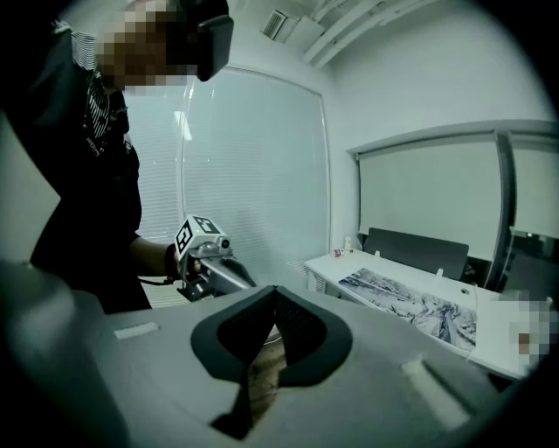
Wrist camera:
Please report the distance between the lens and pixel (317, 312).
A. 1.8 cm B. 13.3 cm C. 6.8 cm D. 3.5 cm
C.
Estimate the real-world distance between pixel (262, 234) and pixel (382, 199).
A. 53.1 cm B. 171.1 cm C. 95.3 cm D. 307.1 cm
C.
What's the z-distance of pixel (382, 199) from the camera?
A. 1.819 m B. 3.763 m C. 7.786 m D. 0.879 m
D.
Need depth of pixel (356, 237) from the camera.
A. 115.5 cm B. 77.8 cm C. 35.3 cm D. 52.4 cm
A.
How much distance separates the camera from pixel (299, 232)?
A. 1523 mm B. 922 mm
B.
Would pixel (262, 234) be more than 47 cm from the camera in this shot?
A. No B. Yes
B.
